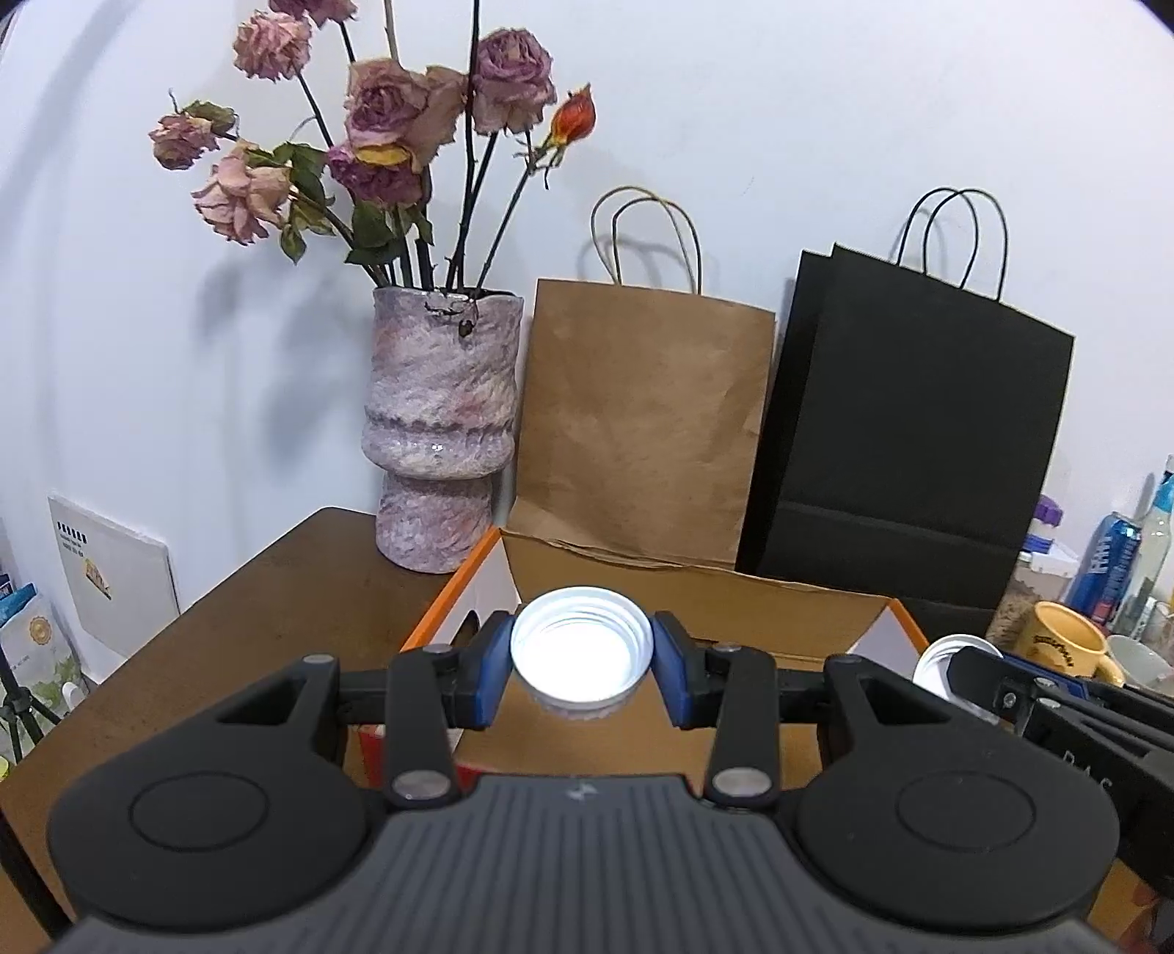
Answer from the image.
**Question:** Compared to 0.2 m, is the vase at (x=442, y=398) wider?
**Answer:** Nope

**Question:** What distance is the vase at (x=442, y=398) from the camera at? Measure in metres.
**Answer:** About 0.397 m

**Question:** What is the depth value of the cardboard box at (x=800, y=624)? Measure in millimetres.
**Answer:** About 404 mm

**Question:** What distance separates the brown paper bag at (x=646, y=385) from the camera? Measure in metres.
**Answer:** About 0.438 m

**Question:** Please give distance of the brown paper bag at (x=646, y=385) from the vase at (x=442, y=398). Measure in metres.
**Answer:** About 0.162 m

